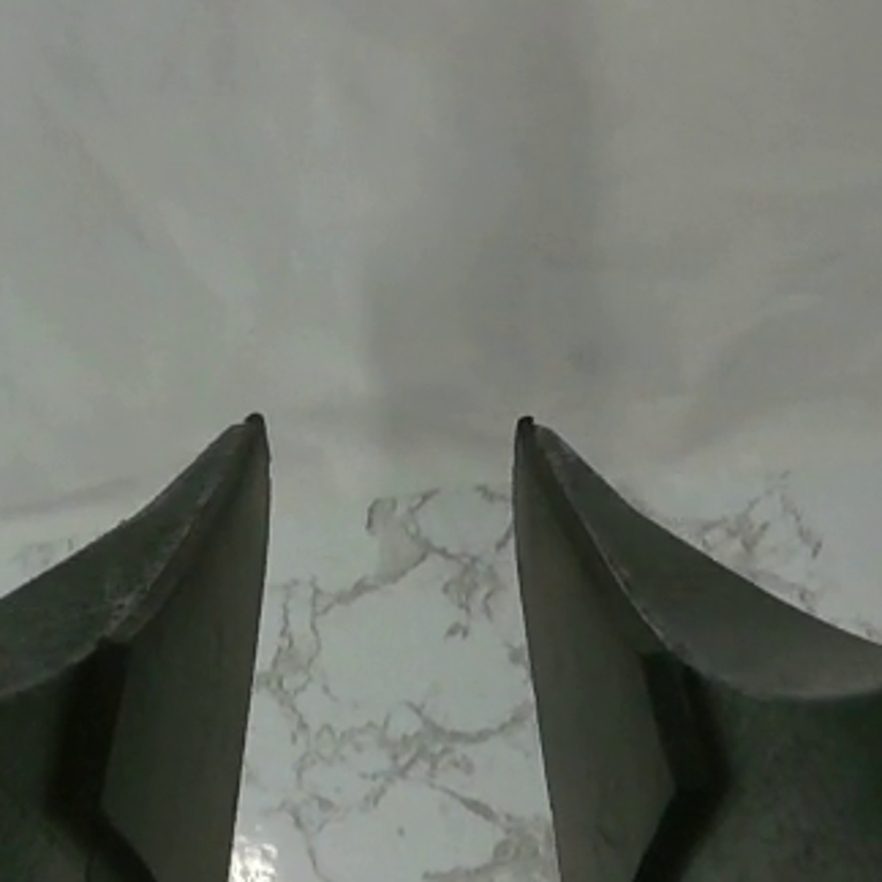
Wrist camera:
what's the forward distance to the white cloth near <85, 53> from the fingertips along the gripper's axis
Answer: 7.1 centimeters.
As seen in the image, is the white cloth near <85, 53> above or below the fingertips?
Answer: Above.
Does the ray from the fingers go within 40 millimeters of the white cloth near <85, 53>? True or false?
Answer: False.
